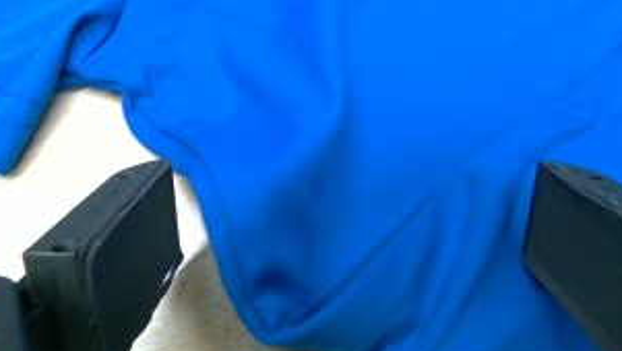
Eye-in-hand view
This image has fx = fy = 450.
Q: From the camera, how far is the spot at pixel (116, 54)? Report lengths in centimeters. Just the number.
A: 13.1
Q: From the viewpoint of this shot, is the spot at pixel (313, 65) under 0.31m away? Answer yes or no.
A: Yes.
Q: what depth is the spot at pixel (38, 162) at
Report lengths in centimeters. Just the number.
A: 12.4
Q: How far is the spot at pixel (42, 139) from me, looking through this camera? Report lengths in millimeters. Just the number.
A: 127
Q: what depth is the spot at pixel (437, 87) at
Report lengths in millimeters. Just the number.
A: 114
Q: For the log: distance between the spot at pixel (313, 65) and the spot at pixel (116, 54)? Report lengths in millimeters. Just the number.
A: 58
